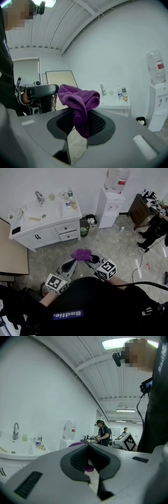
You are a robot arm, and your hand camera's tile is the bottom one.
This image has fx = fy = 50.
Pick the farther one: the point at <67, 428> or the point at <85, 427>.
It's the point at <85, 427>.
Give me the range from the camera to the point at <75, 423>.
The point at <75, 423> sits about 1.23 metres away.
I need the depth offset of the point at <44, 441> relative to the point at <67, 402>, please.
-0.44 metres.
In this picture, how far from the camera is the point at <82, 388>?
I'd say 1.79 metres.
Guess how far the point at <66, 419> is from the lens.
That's 1.31 metres.
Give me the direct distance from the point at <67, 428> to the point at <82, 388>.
Approximately 1.64 metres.
